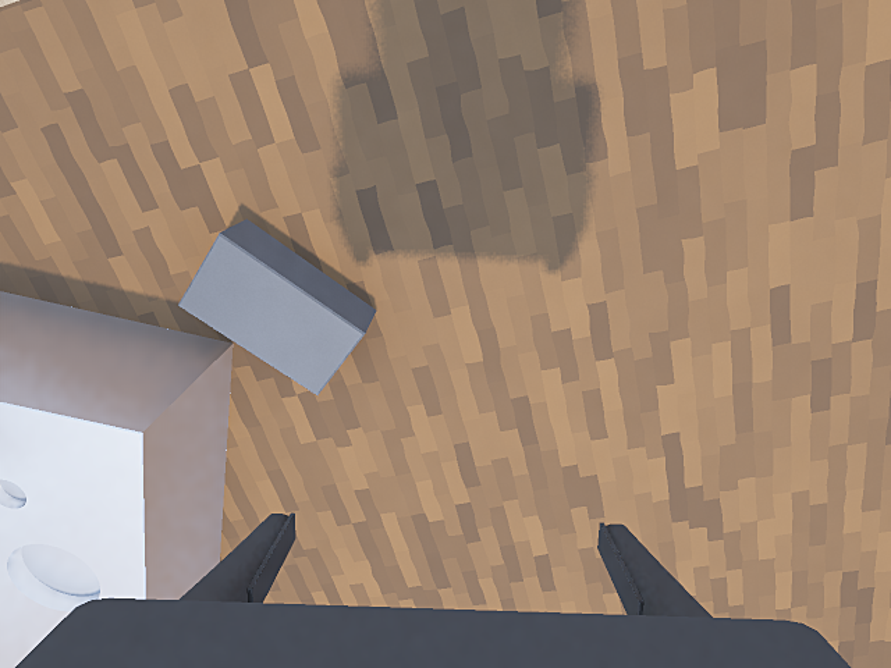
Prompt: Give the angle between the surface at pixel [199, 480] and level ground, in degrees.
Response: 90°

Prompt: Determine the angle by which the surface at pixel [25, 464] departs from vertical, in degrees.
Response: 90°

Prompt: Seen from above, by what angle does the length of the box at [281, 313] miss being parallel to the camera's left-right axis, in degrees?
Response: 37°

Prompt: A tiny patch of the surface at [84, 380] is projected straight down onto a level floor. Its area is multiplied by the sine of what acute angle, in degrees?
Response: 0°

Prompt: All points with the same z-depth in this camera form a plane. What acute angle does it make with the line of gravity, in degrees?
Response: 66°

